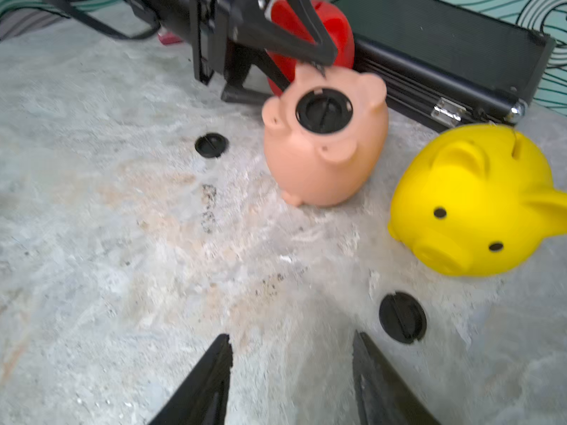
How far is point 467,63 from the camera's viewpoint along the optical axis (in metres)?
0.284

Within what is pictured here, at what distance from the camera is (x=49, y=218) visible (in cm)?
23.3

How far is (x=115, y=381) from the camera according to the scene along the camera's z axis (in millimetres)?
172

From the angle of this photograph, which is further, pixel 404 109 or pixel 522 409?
pixel 404 109

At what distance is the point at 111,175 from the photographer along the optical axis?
261 mm

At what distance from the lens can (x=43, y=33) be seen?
1.352 ft

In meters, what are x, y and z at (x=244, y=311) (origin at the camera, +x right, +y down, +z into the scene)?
(-0.032, 0.076, 0.197)

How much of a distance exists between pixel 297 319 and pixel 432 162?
150 millimetres

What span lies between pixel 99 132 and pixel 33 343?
218 mm

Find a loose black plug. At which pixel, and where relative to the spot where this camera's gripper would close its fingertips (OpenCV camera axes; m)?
[402, 322], offset (0.094, 0.033, 0.098)

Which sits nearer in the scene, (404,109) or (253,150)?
(253,150)

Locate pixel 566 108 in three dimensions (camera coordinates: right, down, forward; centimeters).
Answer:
(43.5, -15.0, 35.9)

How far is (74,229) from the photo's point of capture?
22.9 centimetres

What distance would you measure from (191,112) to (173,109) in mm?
25

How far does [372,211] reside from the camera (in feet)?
0.813

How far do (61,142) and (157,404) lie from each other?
0.955 feet

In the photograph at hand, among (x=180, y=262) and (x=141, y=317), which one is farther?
(x=180, y=262)

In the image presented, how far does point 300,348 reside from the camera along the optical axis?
0.609ft
